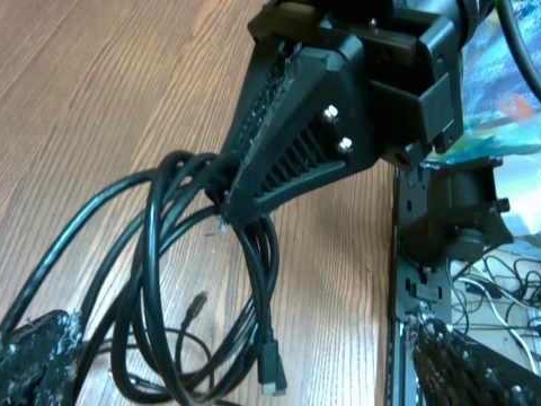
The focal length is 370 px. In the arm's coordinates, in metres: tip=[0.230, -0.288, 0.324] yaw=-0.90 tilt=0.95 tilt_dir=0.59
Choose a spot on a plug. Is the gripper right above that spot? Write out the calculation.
Plug: at (272, 373)
Going straight down, the gripper lands at: (207, 382)
Offset right in the image ≈ 0.027 m
Offset up in the image ≈ -0.003 m
Image right, in the arm's axes = (cos(yaw), sin(yaw)) = (cos(-0.90), sin(-0.90)) = (0.622, -0.783)
Image up, in the arm's axes = (-sin(yaw), cos(yaw)) = (0.783, 0.622)
Move = offset right × image right + offset up × image up = 0.027 × (0.622, -0.783) + (-0.003) × (0.783, 0.622) = (0.014, -0.023) m
New position = tip + move = (0.230, -0.288) + (0.014, -0.023) = (0.244, -0.311) m
Length of the move = √(0.014² + (-0.023)²) = 0.027 m
Lined up (within 0.02 m)? 0.027 ≥ 0.02, so no
